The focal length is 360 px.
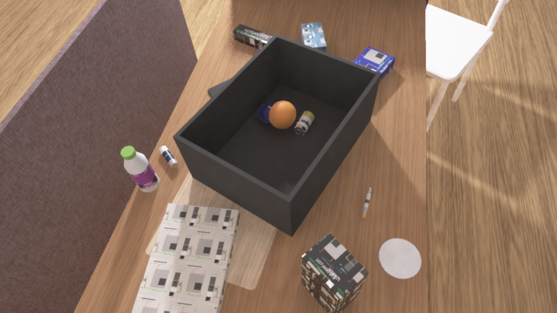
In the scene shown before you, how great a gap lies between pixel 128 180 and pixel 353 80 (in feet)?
2.996

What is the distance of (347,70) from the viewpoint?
89.7cm

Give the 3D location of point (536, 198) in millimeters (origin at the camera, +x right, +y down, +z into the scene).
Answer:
(1188, 195, 1671)

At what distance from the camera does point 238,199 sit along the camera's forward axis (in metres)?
0.839

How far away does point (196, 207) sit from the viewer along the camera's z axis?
0.841 metres

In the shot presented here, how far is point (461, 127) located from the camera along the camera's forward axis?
1.927m

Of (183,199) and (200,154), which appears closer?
(200,154)

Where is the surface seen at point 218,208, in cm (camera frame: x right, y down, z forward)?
(-13.8, 12.0, 83.7)

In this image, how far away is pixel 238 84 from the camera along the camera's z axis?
0.897 meters

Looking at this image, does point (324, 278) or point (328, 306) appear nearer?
point (324, 278)

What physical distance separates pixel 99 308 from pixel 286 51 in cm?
74.8

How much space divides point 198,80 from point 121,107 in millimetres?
323

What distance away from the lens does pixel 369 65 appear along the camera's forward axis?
41.85 inches

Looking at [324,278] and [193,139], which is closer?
[324,278]

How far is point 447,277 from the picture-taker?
149.5 centimetres

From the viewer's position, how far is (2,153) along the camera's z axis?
833 mm

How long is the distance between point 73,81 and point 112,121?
218mm
